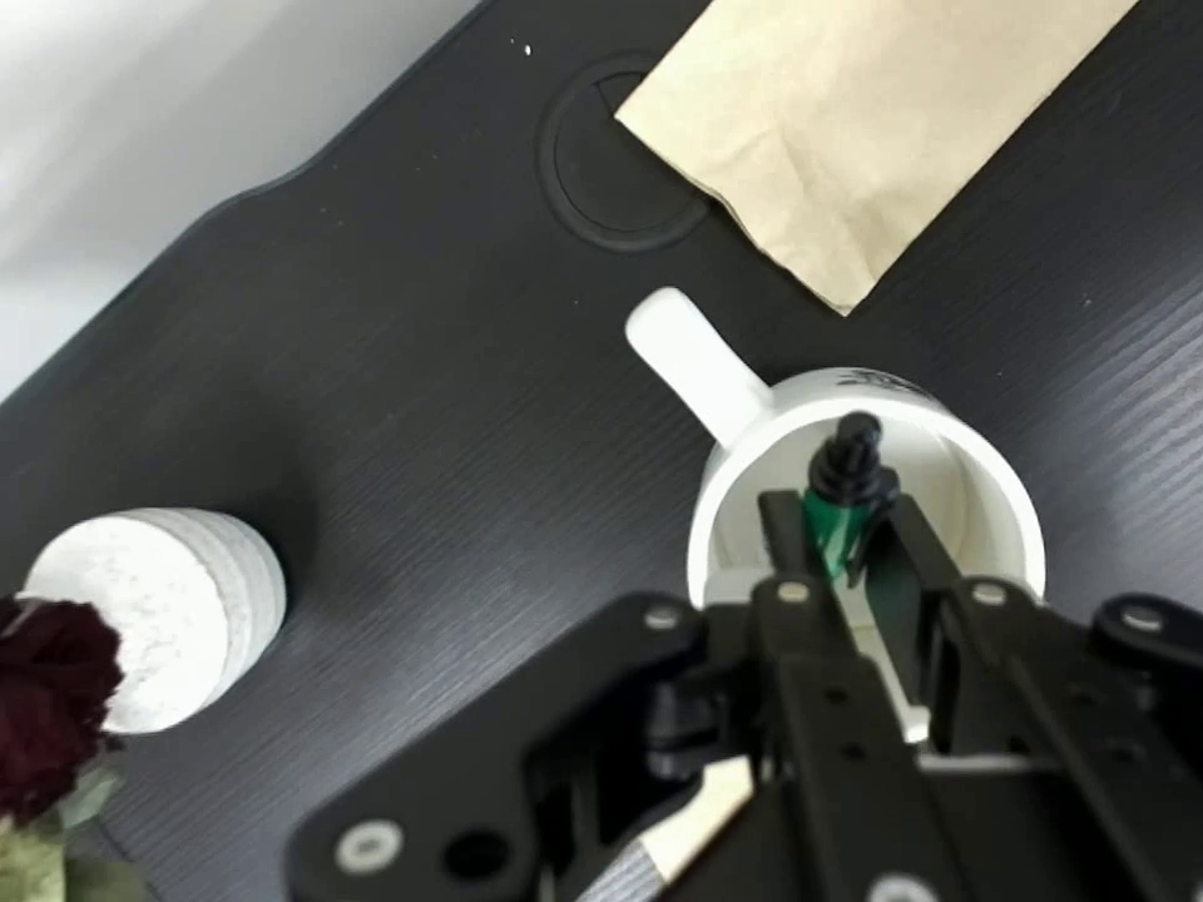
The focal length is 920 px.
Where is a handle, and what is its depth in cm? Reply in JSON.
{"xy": [674, 340], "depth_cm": 24.2}
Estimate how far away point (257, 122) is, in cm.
50.5
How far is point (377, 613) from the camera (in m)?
0.36
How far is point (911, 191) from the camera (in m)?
0.31
